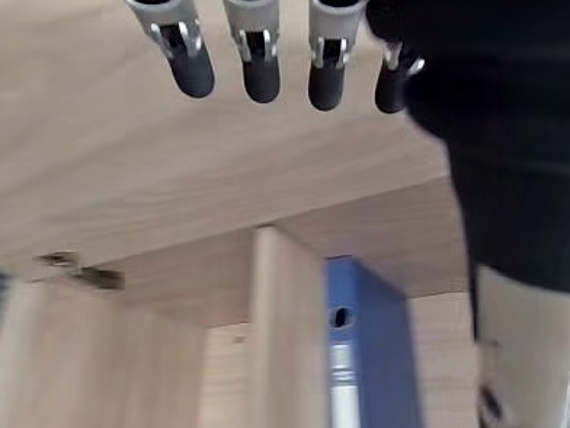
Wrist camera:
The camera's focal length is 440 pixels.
From the viewpoint of this photo, the surface at 455,344 is 0.625 metres away.
The direct distance between the surface at 18,89 and the surface at 23,235 works out to 0.261 metres.
In this image, the depth of the surface at 237,173 is roughly 0.370 metres.
Taking depth into account, the surface at 90,169 and the surface at 237,173 are 0.136 metres apart.
Relative to the camera, the surface at 154,271 is deeper than the surface at 90,169 by 0.178 metres.
From the viewpoint of this photo, the surface at 105,104 is 0.330 metres away.
Relative to the camera, the surface at 18,89 sits at a depth of 0.336 metres.
